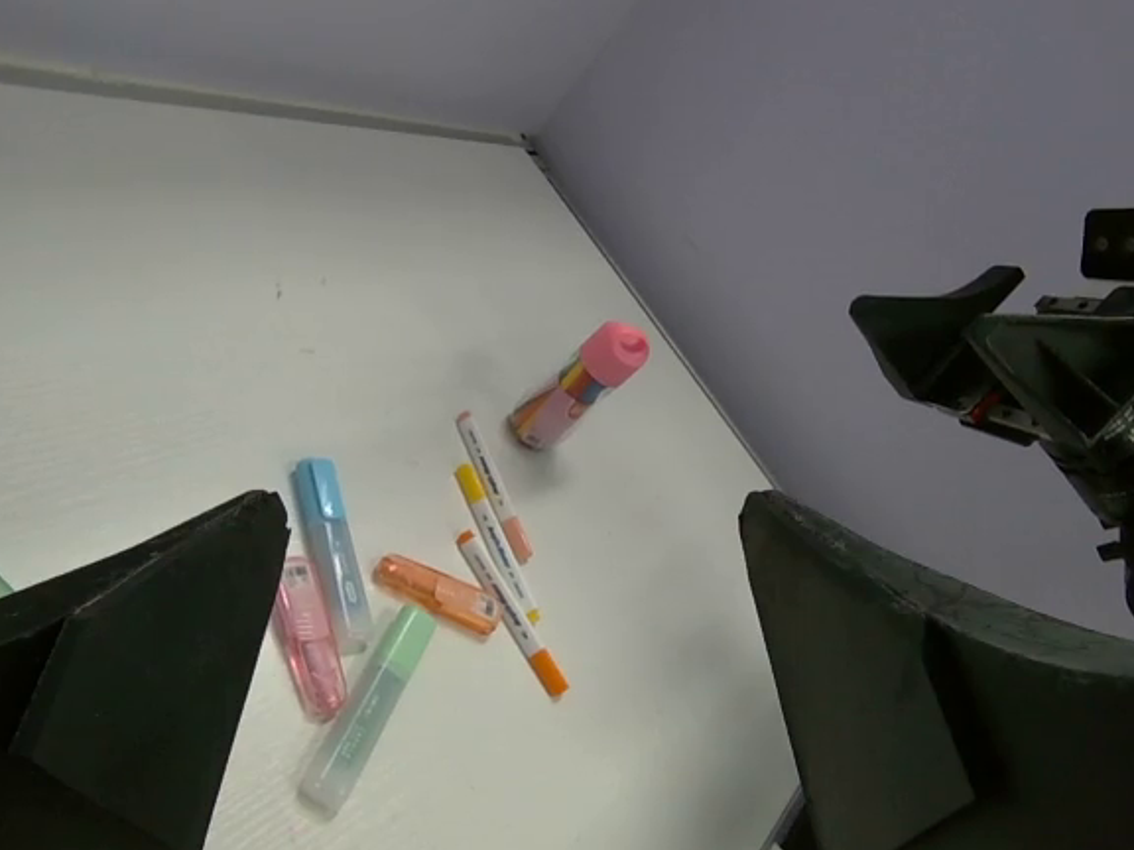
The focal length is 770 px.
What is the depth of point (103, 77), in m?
0.569
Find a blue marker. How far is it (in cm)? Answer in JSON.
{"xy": [319, 496], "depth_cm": 45.3}
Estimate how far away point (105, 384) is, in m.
0.423
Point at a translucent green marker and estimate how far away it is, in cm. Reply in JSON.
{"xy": [341, 758], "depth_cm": 37.8}
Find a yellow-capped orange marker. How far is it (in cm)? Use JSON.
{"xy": [481, 565], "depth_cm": 51.2}
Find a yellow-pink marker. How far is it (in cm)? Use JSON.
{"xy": [481, 457], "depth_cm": 57.3}
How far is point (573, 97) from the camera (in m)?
0.966
